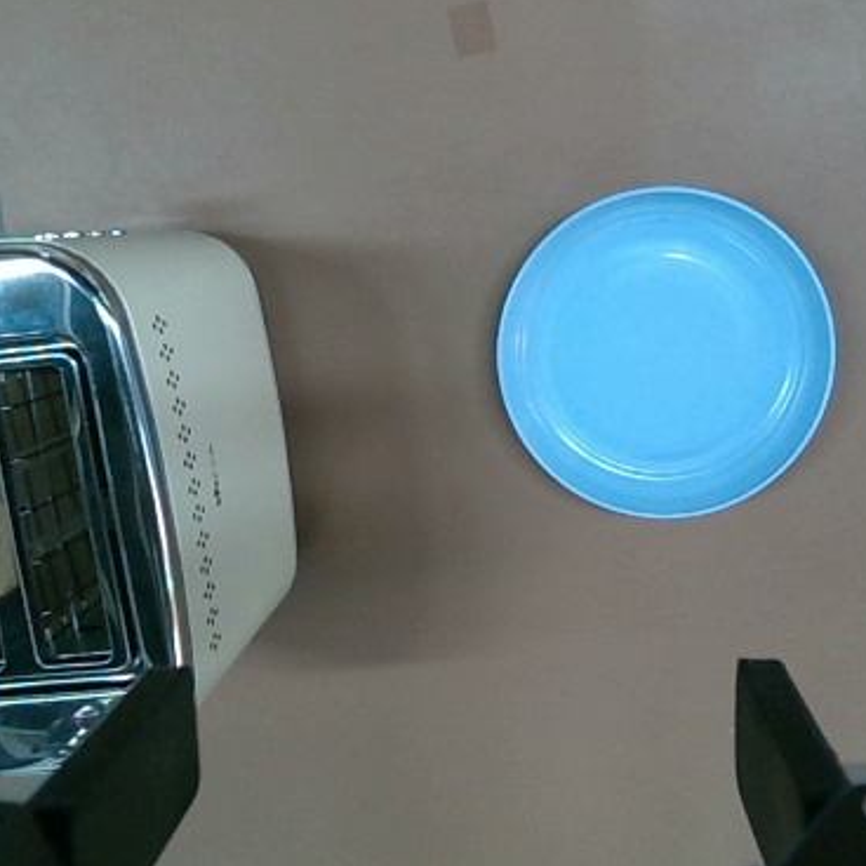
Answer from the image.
From the camera's own point of view, is the toaster toward its right or left?

left

If the toaster slid a bit leftward in the camera's view, would the room between it and the gripper become smaller or larger?

larger

